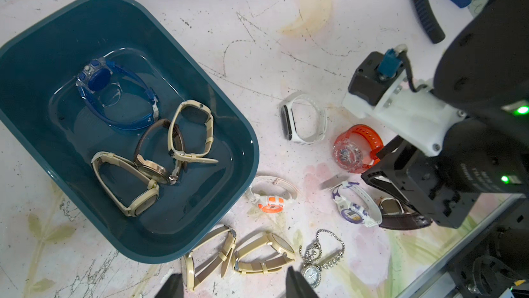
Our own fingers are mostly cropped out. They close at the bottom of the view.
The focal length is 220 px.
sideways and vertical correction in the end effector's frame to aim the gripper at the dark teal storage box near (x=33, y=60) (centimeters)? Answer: 20.5 left; 7.7 up
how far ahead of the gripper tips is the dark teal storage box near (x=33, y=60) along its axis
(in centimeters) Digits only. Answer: 17.6
